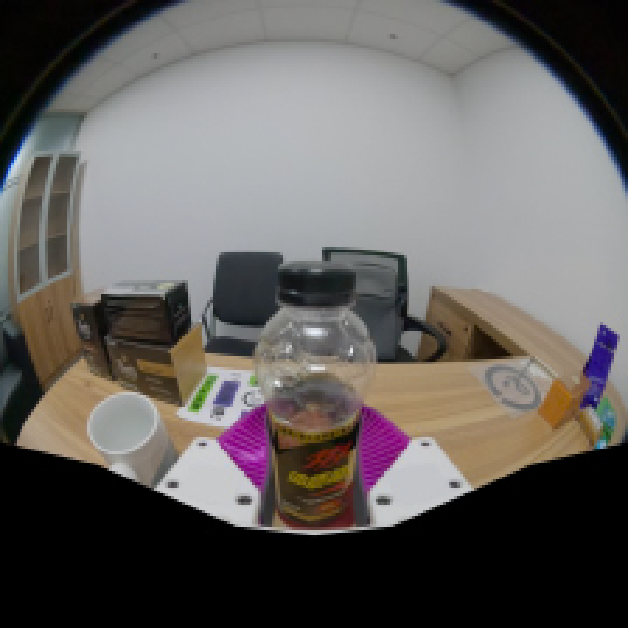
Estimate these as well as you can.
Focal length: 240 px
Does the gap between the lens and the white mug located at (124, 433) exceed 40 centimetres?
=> No
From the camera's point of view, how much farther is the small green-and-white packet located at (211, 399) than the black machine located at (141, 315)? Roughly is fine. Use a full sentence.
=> The front-to-back separation from the black machine located at (141, 315) back to the small green-and-white packet located at (211, 399) is 7 centimetres.
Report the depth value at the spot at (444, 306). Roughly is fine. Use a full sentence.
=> In camera coordinates, the spot at (444, 306) has a depth of 107 centimetres.
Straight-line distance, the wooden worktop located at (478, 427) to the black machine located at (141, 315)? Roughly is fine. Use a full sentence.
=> Going straight from the wooden worktop located at (478, 427) to the black machine located at (141, 315) covers 51 centimetres.
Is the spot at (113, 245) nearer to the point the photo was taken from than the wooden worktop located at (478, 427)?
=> No
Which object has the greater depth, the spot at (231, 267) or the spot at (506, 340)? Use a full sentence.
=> In this photo, of the spot at (231, 267) and the spot at (506, 340), the more distant one is the spot at (231, 267).
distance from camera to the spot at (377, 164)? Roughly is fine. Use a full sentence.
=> As far as I can tell, the spot at (377, 164) is 128 centimetres from the camera.
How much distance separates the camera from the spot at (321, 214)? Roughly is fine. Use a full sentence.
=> The scene depth at the spot at (321, 214) is 139 centimetres.
